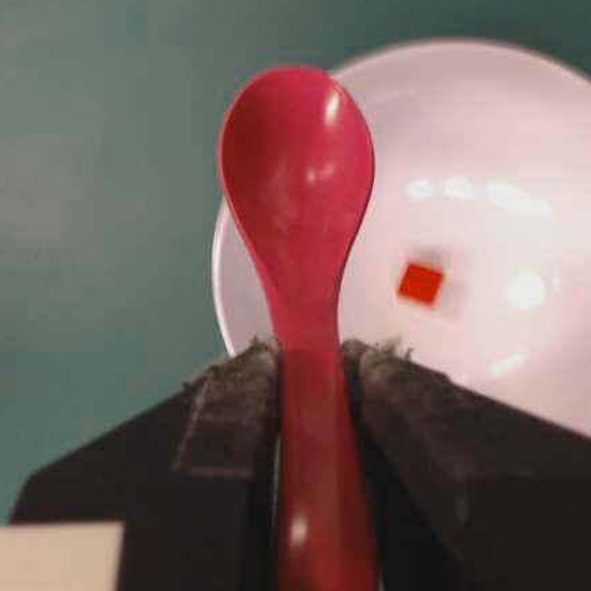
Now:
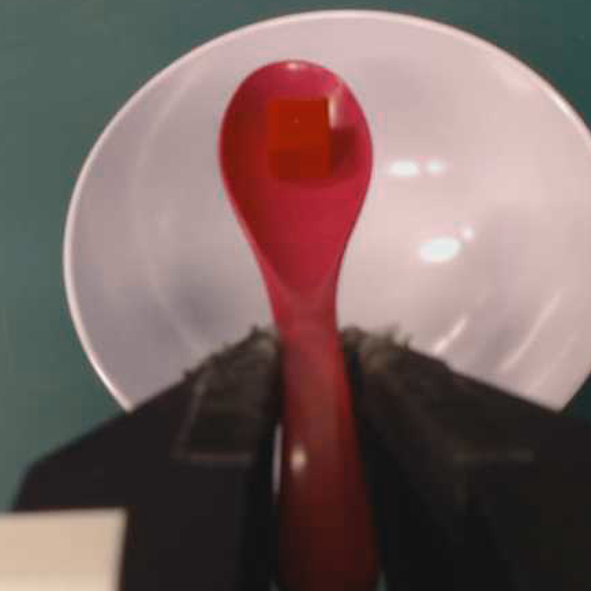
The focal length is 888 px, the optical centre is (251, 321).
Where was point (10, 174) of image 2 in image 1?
[165, 103]
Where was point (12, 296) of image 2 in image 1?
[166, 225]
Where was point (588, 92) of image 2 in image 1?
out of view
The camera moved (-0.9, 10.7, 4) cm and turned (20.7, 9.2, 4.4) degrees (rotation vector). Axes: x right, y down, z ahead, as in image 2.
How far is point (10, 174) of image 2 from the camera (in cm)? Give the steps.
Same point in image 1: (165, 103)
Lens distortion: small
With the camera's turn undone = (165, 103) rotated by (-20.7, -9.2, -4.4) degrees = (15, 440)
Parallax in y = 440 − 174 = 266 px
Pixels from centre = 440 − 321 = 119 px
Depth = (focal length × move down − pixels from centre × move ahead) / parallax = (888 × 10.7 − 119 × 4) / 266 = (9501.6 − 476) / 266 = 9025.6 / 266 = 33.9 cm
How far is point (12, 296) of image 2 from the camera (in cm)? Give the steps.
Same point in image 1: (166, 225)
Lens distortion: small
With the camera's turn undone = (166, 225) rotated by (-20.7, -9.2, -4.4) degrees = (18, 567)
Parallax in y = 567 − 296 = 271 px
Pixels from centre = 567 − 321 = 246 px
Depth = (focal length × move down − pixels from centre × move ahead) / parallax = (888 × 10.7 − 246 × 4) / 271 = (9501.6 − 984) / 271 = 8517.6 / 271 = 31.4 cm
